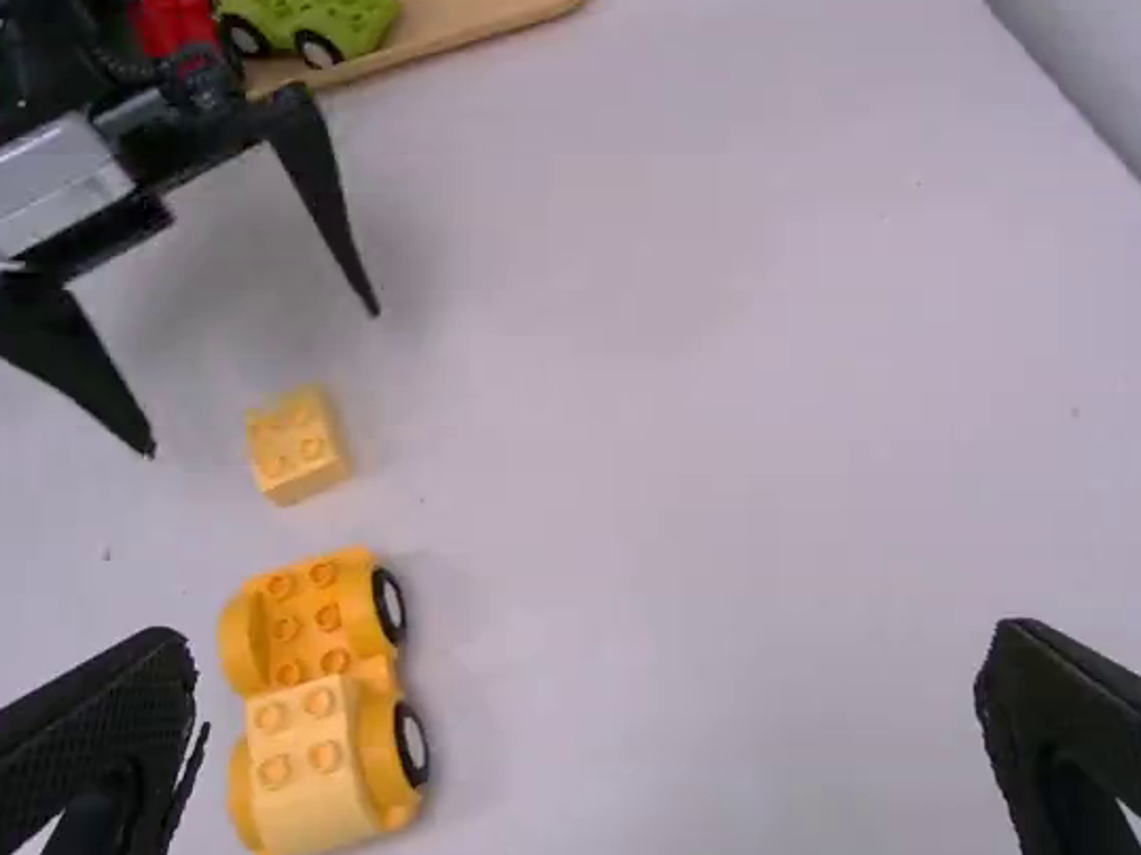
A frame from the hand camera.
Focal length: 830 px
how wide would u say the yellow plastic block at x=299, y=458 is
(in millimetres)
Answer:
36mm or so.
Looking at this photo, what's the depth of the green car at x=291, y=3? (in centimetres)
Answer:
Estimated at 44.5cm.
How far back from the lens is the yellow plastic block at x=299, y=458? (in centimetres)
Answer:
The camera is 32.8cm from the yellow plastic block at x=299, y=458.
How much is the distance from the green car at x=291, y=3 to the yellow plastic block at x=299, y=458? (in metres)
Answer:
They're about 0.265m apart.
